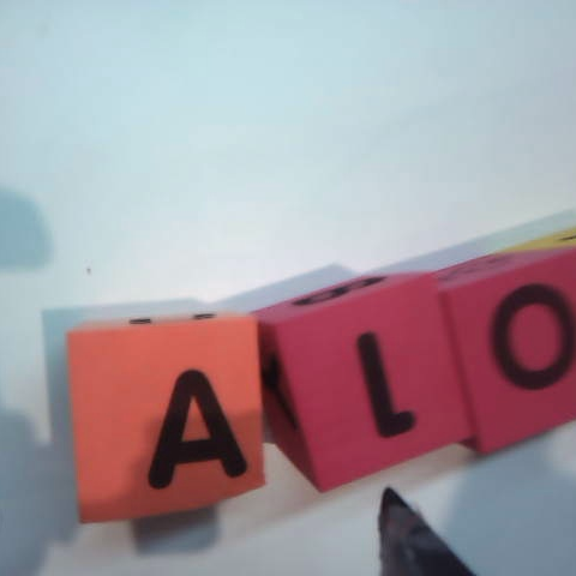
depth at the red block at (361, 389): 0.158 m
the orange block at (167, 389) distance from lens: 0.149 m
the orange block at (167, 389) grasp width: 0.051 m
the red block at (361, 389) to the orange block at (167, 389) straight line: 0.056 m
